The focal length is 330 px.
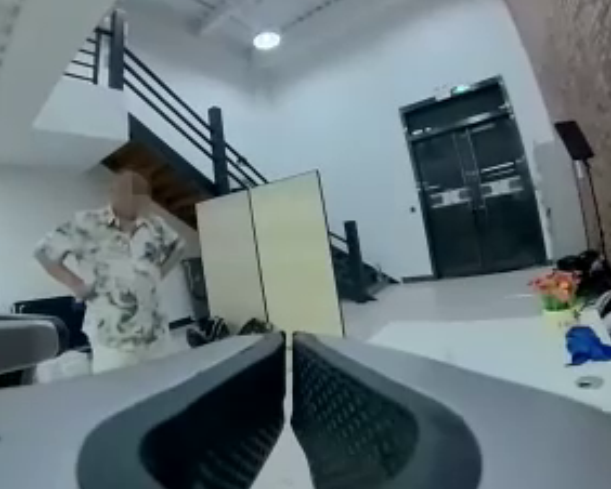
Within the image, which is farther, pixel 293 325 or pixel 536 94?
pixel 536 94

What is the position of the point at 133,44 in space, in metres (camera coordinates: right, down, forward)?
(-2.979, -3.330, 4.488)

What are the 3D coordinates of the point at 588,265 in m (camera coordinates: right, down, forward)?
(3.033, 0.348, 2.978)

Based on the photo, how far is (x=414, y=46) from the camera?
527.6cm

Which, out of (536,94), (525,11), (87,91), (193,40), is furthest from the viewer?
(193,40)

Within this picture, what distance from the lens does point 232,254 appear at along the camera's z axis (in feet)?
12.552

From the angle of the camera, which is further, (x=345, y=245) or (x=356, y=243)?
(x=345, y=245)

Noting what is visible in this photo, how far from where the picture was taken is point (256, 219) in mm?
3592

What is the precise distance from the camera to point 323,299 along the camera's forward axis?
10.802 feet

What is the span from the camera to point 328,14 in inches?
233.85

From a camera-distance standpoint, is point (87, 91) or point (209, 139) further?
point (209, 139)

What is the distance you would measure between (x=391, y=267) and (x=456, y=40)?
173.01 inches

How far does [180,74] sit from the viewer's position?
208.60 inches

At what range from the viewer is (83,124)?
280.1cm

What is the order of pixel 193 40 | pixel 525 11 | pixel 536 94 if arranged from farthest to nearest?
pixel 193 40
pixel 536 94
pixel 525 11

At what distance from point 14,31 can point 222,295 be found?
3.370 metres

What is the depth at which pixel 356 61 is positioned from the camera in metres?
5.905

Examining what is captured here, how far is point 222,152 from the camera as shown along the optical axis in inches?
179.99

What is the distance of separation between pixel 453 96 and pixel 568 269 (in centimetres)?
357.8

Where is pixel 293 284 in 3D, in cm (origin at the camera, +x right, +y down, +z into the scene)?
(-12.3, 42.1, 345.6)

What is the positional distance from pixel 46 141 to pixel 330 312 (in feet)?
11.280

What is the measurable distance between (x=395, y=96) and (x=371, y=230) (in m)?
2.622

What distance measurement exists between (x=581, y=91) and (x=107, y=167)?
19.402 feet
